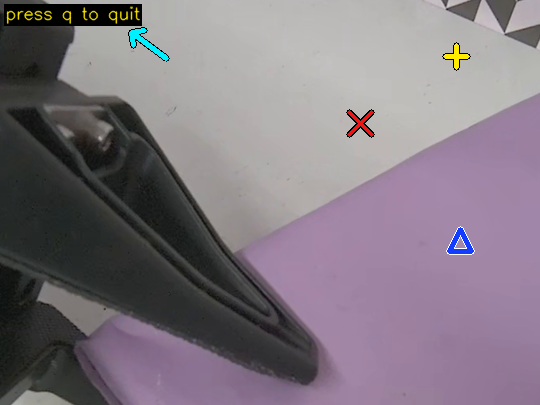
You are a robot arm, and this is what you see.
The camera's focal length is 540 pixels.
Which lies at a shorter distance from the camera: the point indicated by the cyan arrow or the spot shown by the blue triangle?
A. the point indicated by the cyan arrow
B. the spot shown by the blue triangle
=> B.
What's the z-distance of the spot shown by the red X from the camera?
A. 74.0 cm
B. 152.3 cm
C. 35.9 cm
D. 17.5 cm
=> C.
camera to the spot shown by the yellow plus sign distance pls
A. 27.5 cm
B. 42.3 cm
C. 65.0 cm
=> B.
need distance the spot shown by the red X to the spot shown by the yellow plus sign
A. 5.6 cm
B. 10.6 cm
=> B.
